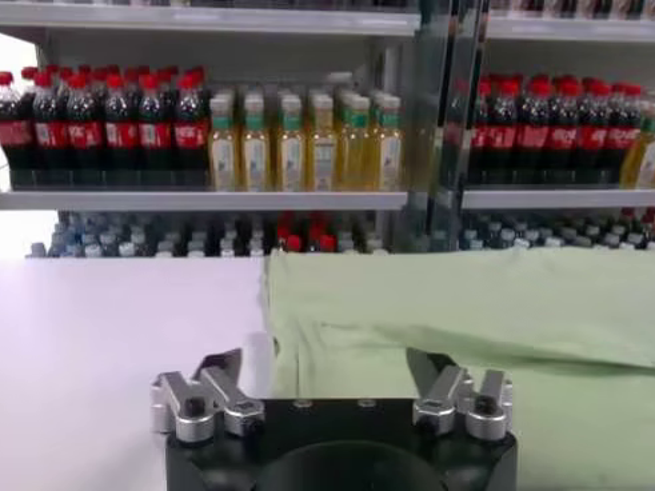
**Question:** From where this photo was taken, how far away is pixel (x=534, y=320)?
a) 63.3 centimeters b) 36.2 centimeters c) 110.4 centimeters
**Answer:** b

**Question:** Could you estimate how far pixel (x=462, y=331) is from the camera?
a) 58.8 centimeters b) 34.1 centimeters
**Answer:** b

**Question:** Depth-wise, pixel (x=363, y=340) or pixel (x=536, y=246): which comes first?
a) pixel (x=363, y=340) b) pixel (x=536, y=246)
**Answer:** a

**Question:** From the camera's point of view, which is nearer: pixel (x=98, y=314) or pixel (x=139, y=164)?
a) pixel (x=98, y=314) b) pixel (x=139, y=164)
**Answer:** a

**Question:** Depth reading at pixel (x=335, y=328)?
a) 33.5 centimeters b) 161.1 centimeters c) 73.4 centimeters
**Answer:** a

**Question:** distance pixel (x=98, y=314) and pixel (x=462, y=331)
a) 28.4 centimeters b) 54.3 centimeters
**Answer:** a

